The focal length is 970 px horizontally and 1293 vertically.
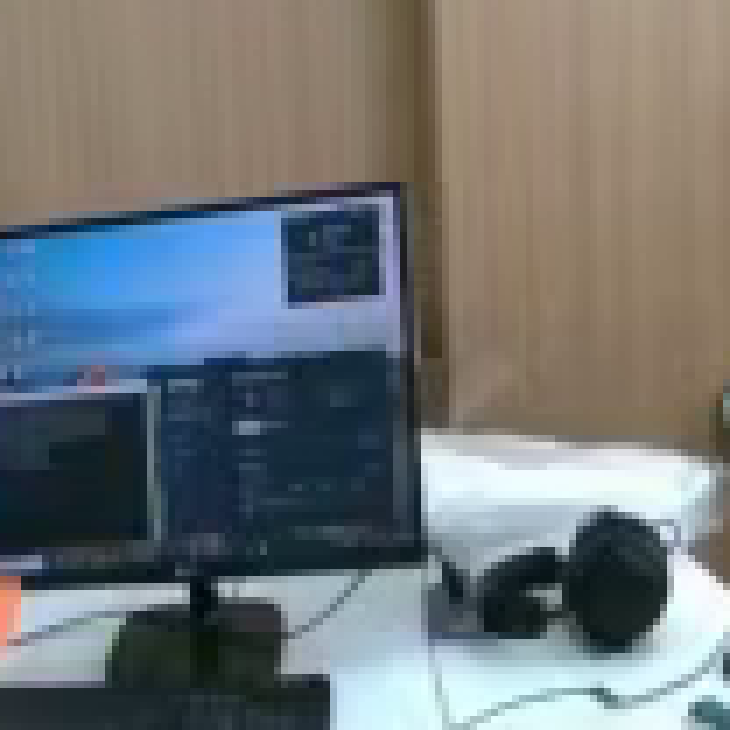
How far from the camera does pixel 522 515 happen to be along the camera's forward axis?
3.947 feet

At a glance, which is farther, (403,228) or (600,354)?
(600,354)

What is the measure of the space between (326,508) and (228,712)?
204mm

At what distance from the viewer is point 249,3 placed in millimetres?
2776

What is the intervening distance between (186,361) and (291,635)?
0.280 metres

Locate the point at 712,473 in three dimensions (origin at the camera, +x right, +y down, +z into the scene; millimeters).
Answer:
(435, 102, 1302)

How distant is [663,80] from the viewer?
2.725m

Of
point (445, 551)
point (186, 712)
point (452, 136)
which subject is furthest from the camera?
point (452, 136)

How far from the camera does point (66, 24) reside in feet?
8.893

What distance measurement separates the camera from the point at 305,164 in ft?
9.382

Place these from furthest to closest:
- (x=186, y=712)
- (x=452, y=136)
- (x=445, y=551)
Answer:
(x=452, y=136)
(x=445, y=551)
(x=186, y=712)

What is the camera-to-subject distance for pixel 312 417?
1.099m

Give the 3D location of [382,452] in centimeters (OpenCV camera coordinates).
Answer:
(1.7, 7.3, 109.8)

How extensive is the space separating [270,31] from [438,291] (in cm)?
75.4

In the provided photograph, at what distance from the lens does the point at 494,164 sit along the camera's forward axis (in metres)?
2.654

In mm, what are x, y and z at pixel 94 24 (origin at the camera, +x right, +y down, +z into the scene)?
(-794, -756, 2722)

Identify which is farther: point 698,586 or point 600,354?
point 600,354

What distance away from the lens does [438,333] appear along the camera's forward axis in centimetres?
278.7

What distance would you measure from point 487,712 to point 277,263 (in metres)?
0.424

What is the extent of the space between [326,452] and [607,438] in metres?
1.847

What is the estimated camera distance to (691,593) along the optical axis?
122.4cm

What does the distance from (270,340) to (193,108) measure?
1.825 m

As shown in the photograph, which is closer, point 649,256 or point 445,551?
point 445,551
